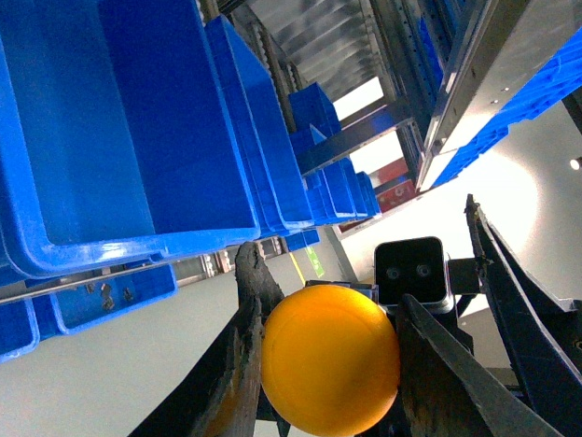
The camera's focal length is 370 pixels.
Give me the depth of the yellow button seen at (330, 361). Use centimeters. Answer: Roughly 8.8cm.
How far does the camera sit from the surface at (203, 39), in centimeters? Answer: Roughly 55.2cm.
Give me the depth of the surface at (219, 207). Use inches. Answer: Roughly 21.4in.
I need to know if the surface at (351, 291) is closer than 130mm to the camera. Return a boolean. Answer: True
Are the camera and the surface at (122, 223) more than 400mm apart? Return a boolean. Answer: True
